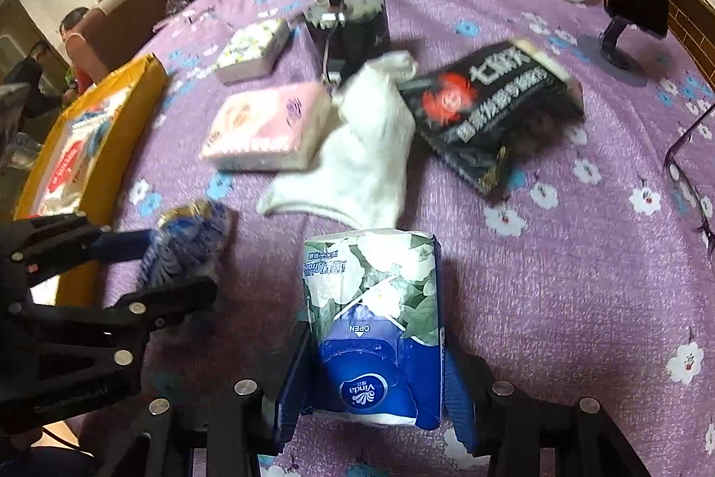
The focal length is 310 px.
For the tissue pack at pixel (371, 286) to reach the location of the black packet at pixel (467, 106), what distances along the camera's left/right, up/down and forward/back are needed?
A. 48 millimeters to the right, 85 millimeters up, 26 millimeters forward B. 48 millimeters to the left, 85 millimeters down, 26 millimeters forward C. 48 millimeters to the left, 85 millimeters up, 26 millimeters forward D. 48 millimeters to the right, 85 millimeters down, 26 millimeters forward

A. 48 millimeters to the right, 85 millimeters up, 26 millimeters forward

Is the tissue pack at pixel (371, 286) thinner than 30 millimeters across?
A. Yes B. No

B. No

